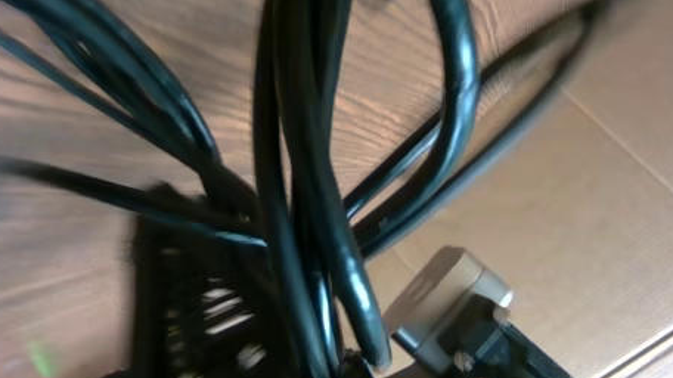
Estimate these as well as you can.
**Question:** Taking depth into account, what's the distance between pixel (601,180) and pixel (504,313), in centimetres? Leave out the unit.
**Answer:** 66.3

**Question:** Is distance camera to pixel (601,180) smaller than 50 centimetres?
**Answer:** Nope.

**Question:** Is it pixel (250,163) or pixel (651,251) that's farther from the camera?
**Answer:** pixel (651,251)

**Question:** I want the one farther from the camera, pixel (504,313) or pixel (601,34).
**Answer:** pixel (601,34)

